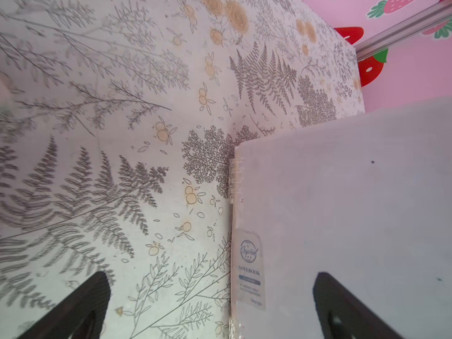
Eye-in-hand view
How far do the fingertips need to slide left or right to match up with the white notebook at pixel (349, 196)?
8.8 centimeters right.
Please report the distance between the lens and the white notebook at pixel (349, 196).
13.8 centimeters.
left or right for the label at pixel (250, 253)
Right.
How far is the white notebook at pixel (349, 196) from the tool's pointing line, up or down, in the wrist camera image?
0.6 centimeters up.
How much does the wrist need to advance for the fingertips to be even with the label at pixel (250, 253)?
6.7 centimeters.
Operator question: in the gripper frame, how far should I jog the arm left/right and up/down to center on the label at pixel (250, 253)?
2.9 centimeters right, 6.3 centimeters down.
